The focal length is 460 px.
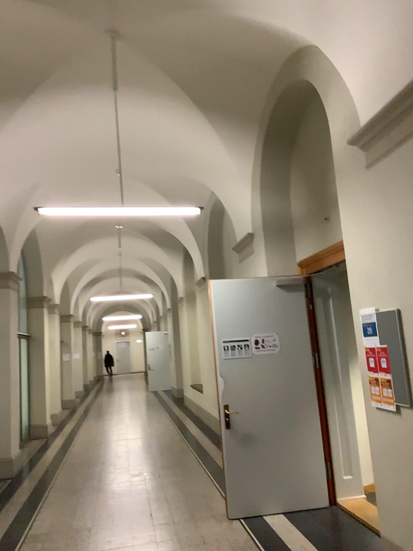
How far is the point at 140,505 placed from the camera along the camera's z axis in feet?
15.3

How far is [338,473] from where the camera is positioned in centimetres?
468

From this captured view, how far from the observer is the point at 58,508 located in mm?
4699

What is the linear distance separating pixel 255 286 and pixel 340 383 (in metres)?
1.36

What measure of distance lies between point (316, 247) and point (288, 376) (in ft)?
4.46

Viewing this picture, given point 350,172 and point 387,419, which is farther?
point 350,172

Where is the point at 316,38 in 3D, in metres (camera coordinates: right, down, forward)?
(0.83, -1.74, 3.45)

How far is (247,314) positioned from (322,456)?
1609 mm

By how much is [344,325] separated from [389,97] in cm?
279

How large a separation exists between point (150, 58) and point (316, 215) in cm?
242

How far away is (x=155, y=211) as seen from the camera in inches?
170

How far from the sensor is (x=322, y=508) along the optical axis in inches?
173

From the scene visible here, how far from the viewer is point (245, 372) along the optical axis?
4676mm

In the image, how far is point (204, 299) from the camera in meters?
4.87

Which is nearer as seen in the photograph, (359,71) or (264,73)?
(359,71)

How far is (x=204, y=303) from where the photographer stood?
4875 mm

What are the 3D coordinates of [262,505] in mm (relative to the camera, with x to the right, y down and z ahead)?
(555, 2302, 4461)

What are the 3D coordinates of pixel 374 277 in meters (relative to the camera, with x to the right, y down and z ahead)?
(1.12, 0.05, 3.05)

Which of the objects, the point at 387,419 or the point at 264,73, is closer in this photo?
the point at 387,419

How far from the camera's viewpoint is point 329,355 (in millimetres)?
4871

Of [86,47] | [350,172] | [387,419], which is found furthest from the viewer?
[86,47]

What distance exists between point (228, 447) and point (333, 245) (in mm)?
2216

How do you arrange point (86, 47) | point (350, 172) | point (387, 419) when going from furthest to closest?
point (86, 47), point (350, 172), point (387, 419)
